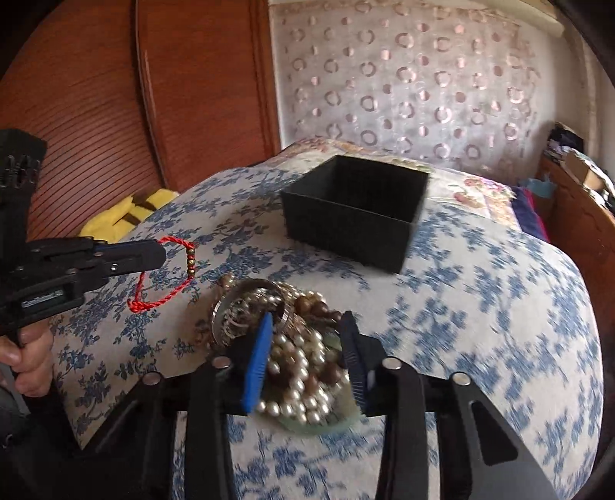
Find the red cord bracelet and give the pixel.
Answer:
(163,274)

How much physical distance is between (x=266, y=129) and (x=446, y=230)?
51.48 inches

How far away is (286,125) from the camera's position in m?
2.111

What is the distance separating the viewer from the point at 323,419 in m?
0.121

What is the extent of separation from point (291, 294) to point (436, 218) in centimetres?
21.2

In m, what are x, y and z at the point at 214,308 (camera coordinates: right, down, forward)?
(-0.070, 0.038, 0.169)

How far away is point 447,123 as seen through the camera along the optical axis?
1434 millimetres

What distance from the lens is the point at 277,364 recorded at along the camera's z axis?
0.132 meters

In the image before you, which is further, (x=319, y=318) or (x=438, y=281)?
(x=438, y=281)

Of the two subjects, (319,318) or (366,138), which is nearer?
(319,318)

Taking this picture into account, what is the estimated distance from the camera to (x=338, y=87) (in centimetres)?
165.4

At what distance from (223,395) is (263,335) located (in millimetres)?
37

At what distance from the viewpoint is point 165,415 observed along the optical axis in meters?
0.051

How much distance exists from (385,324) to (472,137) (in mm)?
2056

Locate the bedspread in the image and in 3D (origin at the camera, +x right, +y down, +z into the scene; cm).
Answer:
(481,308), at (15.6, 4.4, 16.6)

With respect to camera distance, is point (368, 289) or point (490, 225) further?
point (490, 225)

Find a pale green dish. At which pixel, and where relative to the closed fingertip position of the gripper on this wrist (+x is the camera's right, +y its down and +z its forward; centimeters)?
[331,421], offset (1.4, 6.3, -1.0)

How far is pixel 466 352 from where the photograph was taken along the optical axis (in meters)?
0.140

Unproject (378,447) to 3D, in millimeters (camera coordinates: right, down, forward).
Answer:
(43, 113, 104)

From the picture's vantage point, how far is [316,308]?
0.171 m

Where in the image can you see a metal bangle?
(246, 304)
